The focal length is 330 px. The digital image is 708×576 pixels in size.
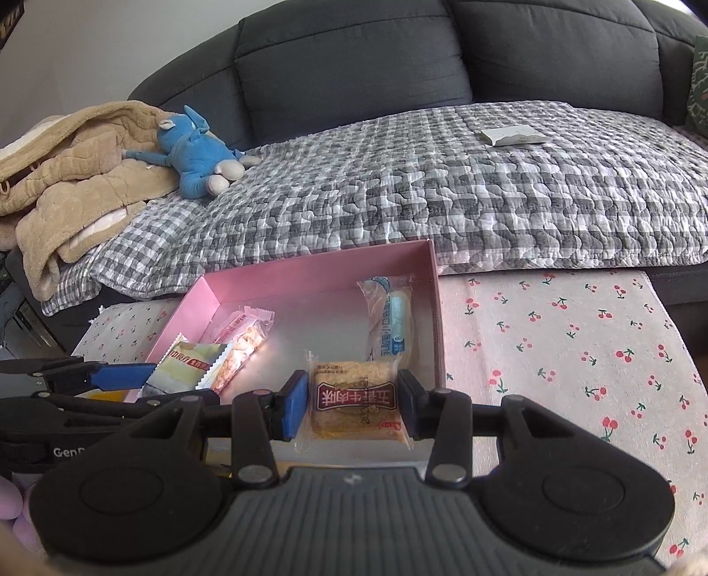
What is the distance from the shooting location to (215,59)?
2.372 ft

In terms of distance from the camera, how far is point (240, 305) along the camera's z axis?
0.359m

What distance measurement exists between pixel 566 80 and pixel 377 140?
50.5 cm

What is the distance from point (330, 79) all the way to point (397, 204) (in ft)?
1.796

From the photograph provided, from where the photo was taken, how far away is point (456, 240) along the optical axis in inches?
11.55

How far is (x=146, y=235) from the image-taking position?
1.697ft

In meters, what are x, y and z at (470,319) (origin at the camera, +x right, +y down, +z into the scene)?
(0.099, 0.015, 0.263)

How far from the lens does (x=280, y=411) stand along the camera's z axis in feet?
0.325

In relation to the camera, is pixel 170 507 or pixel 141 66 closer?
pixel 170 507

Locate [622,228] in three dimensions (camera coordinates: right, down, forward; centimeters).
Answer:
(26.9, -7.2, 23.8)

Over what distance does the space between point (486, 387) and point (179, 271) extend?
394mm

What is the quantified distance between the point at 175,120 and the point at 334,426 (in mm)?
842

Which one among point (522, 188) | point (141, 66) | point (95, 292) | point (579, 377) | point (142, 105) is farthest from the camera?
point (141, 66)

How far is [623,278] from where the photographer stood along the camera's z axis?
0.795 feet

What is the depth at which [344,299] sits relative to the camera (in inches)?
12.59

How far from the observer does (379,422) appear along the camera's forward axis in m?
0.125

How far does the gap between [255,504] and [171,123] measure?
87.2 cm

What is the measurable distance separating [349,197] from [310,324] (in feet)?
0.487

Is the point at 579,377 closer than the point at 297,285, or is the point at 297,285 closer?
the point at 579,377

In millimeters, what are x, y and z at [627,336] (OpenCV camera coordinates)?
(227, 29, 198)

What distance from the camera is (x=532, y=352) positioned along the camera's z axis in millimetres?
221

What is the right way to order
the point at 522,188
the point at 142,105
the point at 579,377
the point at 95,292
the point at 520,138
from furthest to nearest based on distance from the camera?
the point at 142,105 > the point at 95,292 > the point at 520,138 > the point at 522,188 > the point at 579,377

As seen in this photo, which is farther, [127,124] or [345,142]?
[127,124]
